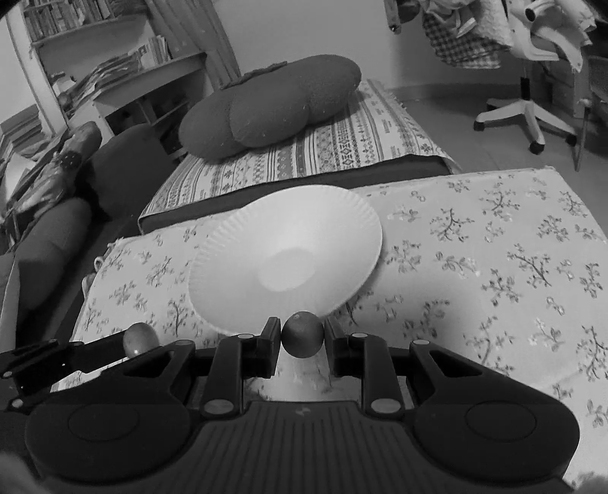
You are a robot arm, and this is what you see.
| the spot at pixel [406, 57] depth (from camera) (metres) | 1.317 |
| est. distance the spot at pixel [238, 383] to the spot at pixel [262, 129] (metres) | 0.390 |
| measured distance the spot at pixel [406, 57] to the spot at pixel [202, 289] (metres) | 1.787 |
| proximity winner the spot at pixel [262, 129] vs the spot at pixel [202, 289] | spot at pixel [202, 289] |
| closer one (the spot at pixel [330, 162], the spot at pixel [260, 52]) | spot at pixel [330, 162] |
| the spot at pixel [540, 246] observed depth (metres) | 0.226 |
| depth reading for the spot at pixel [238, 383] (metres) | 0.066 |
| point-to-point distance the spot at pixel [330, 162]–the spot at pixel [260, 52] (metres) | 1.648 |
